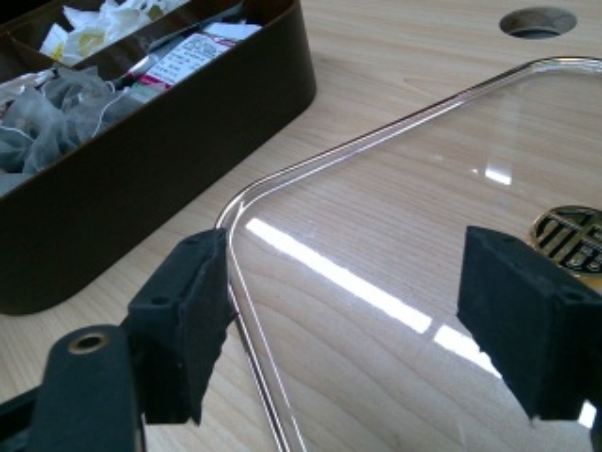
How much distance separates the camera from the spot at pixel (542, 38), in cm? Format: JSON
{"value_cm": 27.6}

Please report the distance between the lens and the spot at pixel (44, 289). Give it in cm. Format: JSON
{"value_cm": 20.2}

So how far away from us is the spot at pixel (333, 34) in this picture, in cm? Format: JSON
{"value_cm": 34.4}

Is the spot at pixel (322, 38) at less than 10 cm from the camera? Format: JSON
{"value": false}

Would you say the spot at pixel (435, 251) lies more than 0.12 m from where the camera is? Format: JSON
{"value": true}

